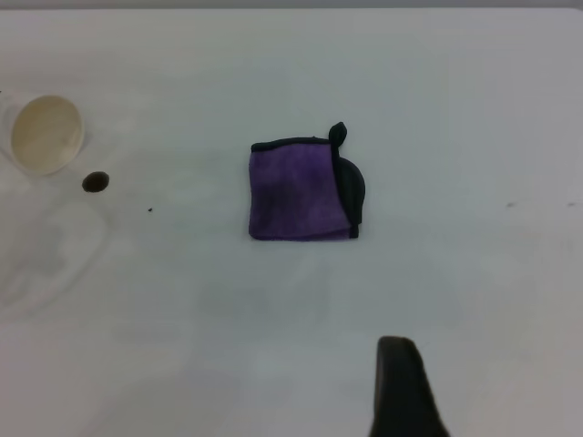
Input: Find any stain. Give the pixel, then the depth in centimetres. If it isn't there, say 'n/a'.
Output: (94, 182), 61 cm
Input: Point to a rag. If it isn't there, say 'n/a'.
Output: (301, 192)
